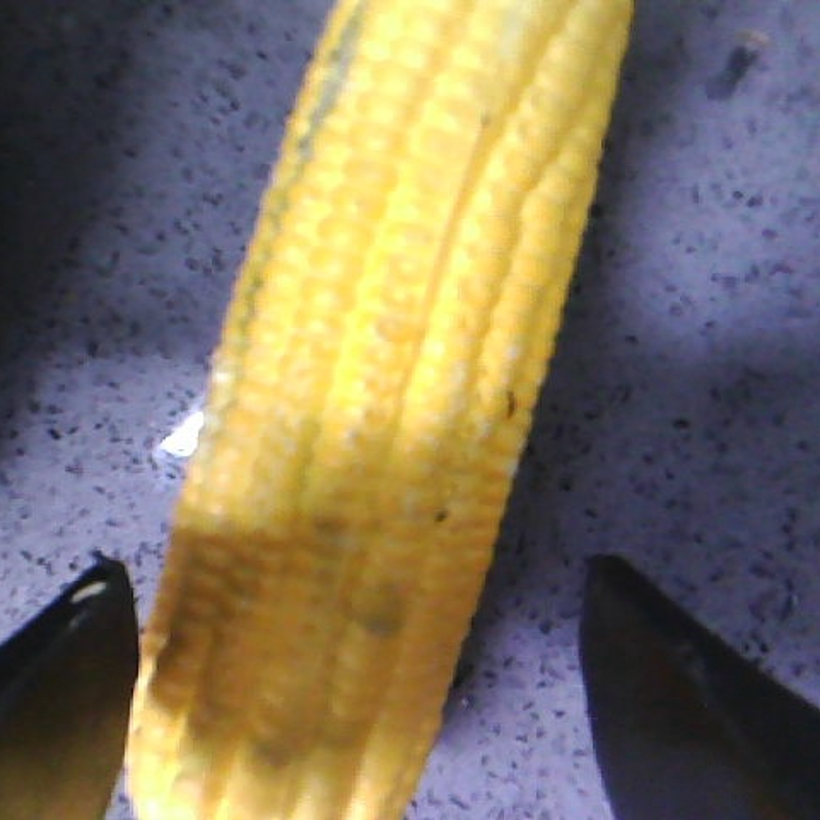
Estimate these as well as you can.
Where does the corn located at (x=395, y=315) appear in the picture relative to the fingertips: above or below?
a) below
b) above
b) above
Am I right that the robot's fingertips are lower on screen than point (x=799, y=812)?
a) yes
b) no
b) no
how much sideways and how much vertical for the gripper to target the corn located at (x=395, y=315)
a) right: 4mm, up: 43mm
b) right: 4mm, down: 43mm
a) right: 4mm, up: 43mm
